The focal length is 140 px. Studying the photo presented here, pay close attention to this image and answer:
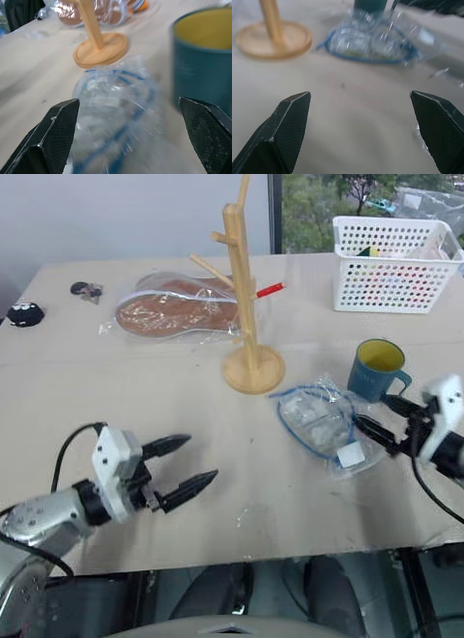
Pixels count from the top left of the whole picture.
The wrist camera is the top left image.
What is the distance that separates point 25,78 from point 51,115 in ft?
0.99

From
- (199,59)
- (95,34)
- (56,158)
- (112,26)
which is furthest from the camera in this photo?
(112,26)

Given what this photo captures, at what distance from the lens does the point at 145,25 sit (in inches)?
13.36

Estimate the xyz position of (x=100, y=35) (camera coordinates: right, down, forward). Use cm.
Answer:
(-3.0, -10.1, 27.8)

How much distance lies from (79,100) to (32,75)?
0.874 ft

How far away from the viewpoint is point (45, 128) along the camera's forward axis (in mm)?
62

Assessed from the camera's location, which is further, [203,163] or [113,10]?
[113,10]

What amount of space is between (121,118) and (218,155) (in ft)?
0.35

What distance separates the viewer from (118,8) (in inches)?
13.92

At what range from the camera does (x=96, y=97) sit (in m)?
0.20

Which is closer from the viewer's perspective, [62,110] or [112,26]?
[62,110]

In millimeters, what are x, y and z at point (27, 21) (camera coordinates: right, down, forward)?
(-497, -369, 791)

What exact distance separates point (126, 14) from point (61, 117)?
0.37m

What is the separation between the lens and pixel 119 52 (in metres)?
0.27

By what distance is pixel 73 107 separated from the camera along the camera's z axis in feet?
0.29

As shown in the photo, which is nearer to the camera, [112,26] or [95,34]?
[95,34]

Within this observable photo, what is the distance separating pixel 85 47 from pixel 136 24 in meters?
0.14

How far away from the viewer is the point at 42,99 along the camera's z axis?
24.3cm

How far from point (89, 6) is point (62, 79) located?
138 mm

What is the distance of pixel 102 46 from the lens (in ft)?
0.95

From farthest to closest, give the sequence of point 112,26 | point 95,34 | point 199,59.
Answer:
1. point 112,26
2. point 95,34
3. point 199,59

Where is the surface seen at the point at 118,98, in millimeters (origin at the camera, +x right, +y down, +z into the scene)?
(3, 15, 185)

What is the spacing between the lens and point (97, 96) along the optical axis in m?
0.20
